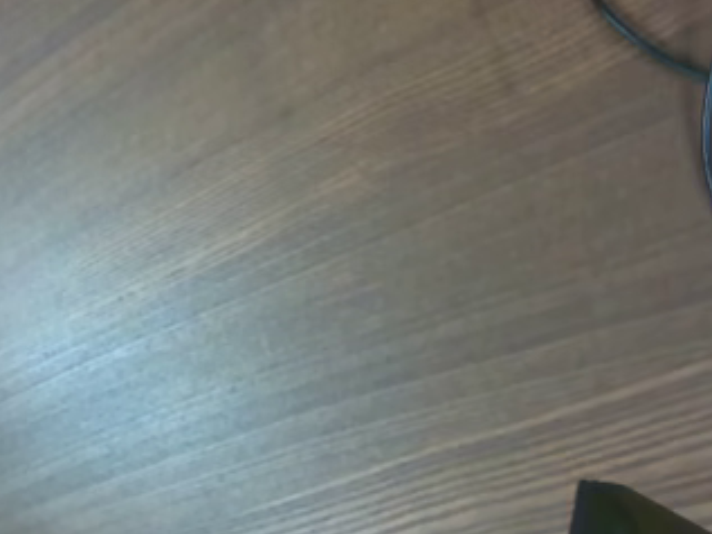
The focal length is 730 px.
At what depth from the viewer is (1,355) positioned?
1.343 ft

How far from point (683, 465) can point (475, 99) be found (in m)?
0.171

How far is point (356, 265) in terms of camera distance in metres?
0.347

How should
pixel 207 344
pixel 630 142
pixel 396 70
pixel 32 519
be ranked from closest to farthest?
pixel 630 142
pixel 396 70
pixel 207 344
pixel 32 519

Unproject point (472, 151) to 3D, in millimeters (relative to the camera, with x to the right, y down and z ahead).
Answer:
(49, -51, 331)

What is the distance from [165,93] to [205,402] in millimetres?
165

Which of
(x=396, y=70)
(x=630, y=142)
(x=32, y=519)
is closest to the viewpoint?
(x=630, y=142)

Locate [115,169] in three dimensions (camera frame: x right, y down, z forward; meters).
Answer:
(-0.132, -0.054, 0.384)

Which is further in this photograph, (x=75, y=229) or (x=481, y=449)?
(x=75, y=229)

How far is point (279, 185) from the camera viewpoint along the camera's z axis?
357 millimetres

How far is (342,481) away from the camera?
351 mm

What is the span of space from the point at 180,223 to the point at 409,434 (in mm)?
155

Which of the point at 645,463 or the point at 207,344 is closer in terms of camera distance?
the point at 645,463

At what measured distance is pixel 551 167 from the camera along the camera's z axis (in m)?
0.323

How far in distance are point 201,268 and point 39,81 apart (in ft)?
0.501

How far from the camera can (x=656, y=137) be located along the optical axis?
1.022 ft

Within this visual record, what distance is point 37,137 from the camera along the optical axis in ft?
1.308

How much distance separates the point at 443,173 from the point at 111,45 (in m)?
0.196

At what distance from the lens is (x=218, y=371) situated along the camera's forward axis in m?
0.369

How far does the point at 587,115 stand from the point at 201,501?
0.260 m

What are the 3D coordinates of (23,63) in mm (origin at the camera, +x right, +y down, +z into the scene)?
(-195, -120, 401)

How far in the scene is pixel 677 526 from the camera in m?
0.085

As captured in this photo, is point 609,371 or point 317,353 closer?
point 609,371
